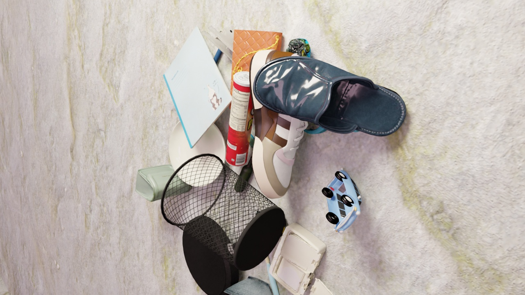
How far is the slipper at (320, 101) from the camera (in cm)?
62.6
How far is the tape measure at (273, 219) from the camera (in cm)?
85.3
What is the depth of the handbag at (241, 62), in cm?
80.6
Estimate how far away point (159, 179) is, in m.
0.99
